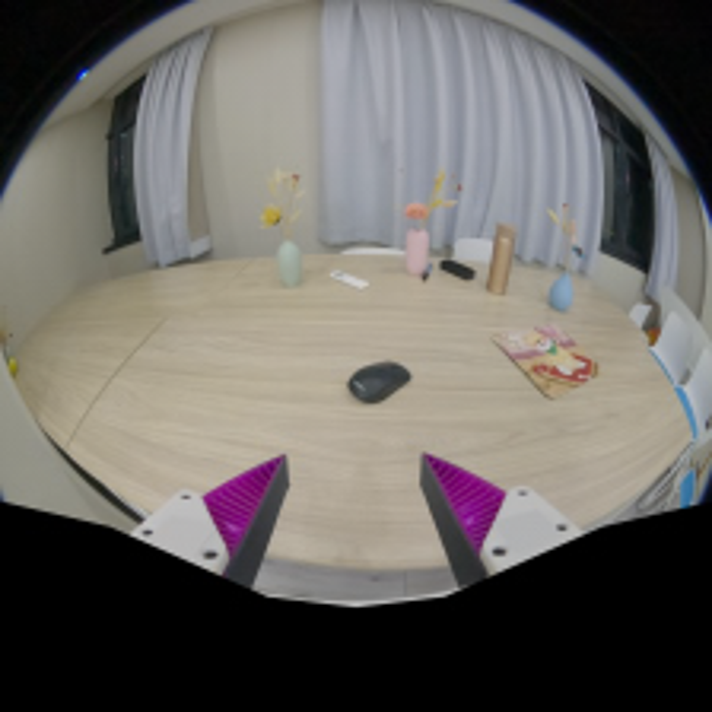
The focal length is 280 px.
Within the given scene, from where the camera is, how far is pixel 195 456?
33.1 cm

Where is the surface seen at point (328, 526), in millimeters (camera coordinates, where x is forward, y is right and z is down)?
(270, -31, 192)

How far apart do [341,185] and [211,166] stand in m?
0.76

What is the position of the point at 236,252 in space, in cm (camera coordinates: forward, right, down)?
(142.9, -69.2, -59.1)

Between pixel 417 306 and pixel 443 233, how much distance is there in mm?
830

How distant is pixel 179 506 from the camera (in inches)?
3.21

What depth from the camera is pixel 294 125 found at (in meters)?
0.99

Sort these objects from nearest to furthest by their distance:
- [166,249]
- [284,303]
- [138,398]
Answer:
1. [138,398]
2. [284,303]
3. [166,249]

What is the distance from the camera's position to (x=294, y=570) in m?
0.77

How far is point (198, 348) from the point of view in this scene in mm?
540

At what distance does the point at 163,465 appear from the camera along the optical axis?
0.31m

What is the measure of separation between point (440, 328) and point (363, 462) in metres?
0.36

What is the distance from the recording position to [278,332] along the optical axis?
58.5cm

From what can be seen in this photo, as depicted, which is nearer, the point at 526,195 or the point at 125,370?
the point at 125,370

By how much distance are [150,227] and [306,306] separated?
1.29 meters

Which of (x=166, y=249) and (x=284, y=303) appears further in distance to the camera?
(x=166, y=249)

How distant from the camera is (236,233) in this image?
1358 mm

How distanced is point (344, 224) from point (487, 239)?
30.14 inches

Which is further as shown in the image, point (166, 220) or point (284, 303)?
point (166, 220)

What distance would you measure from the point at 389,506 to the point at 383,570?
0.265ft

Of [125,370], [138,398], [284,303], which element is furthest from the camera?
[284,303]

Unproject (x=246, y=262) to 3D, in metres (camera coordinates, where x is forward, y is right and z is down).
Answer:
(0.997, -0.434, -0.366)

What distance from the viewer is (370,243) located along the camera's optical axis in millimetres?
1405
